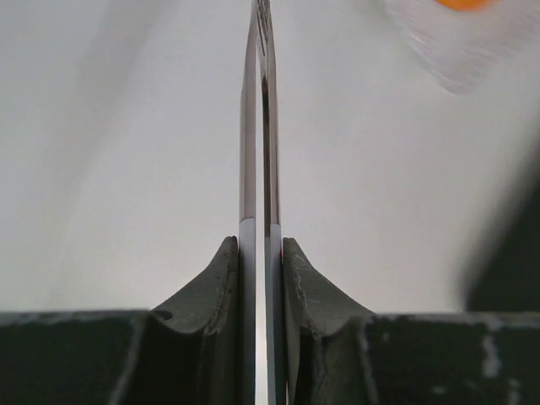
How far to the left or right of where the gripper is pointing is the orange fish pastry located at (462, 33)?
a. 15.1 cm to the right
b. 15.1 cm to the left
a. 15.1 cm to the right

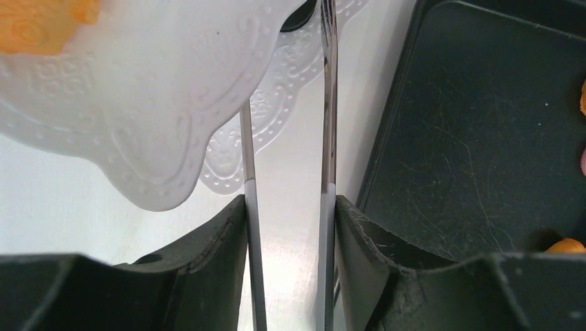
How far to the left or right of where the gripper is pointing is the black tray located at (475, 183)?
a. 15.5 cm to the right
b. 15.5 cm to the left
a. 15.5 cm to the right

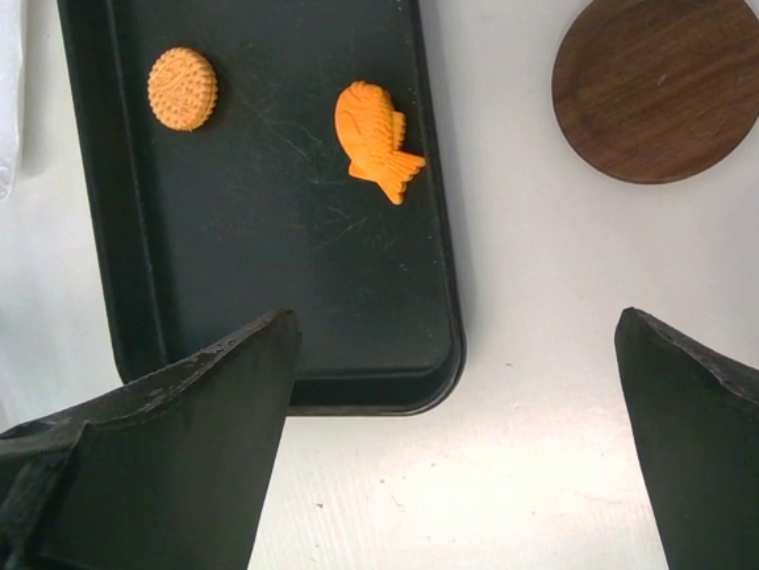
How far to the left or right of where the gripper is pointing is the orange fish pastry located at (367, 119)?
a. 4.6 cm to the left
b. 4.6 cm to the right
a. 4.6 cm to the left

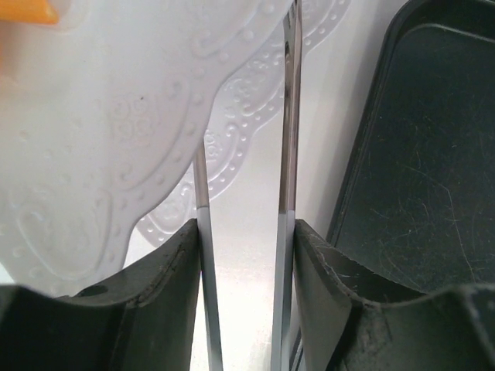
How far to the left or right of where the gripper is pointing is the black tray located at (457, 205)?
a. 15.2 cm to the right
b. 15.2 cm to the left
a. 15.2 cm to the right

